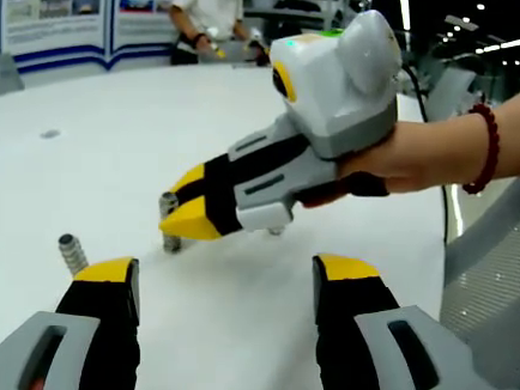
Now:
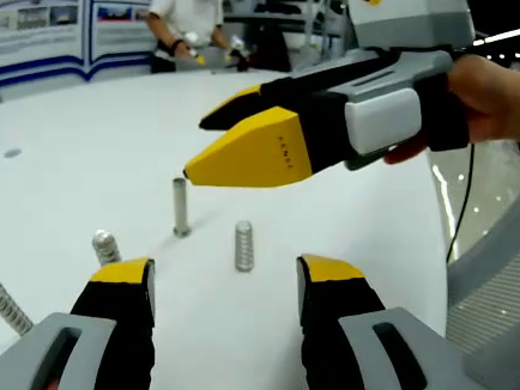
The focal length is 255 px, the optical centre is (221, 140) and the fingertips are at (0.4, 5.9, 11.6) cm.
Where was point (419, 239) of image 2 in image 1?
[422, 222]
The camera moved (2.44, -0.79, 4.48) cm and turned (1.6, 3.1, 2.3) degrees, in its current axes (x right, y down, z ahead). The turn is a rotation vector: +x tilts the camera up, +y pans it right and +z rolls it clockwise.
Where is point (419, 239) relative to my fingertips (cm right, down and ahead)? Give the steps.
In image 1: (422, 222)
Lens distortion: too large to triangulate
Depth by eye ≈ 20.3 cm
Right of the camera ≈ 22.2 cm
Down from the camera ≈ 11.2 cm
From the fingertips = (right, down, depth) - fingertips = (22.2, 11.2, 20.3) - (0.4, 5.9, 11.6) = (21.8, 5.3, 8.7) cm
Between the fingers? no
